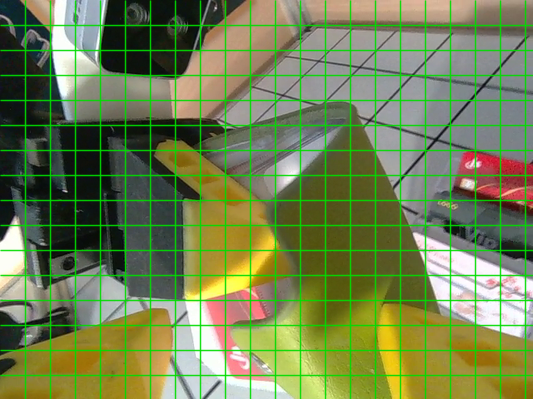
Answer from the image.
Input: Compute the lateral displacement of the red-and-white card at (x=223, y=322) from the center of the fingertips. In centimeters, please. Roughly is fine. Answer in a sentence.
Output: Measured sideways from the fingers, the position of the red-and-white card at (x=223, y=322) is 2 cm to the left.
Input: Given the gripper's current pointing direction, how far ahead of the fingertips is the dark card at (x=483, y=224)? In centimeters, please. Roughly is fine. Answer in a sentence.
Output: The along-axis distance from the fingertips to the dark card at (x=483, y=224) works out to 16 cm.
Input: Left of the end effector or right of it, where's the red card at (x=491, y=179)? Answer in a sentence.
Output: Horizontally, the red card at (x=491, y=179) is offset from the gripper to the right.
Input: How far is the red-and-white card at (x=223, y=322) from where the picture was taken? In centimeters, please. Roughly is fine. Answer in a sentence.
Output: The red-and-white card at (x=223, y=322) lies at roughly 13 cm from the camera.
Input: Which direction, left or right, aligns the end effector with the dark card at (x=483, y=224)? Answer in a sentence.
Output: The side of the gripper that the dark card at (x=483, y=224) is on is the right.
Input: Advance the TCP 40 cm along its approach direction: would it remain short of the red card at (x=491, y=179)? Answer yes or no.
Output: no
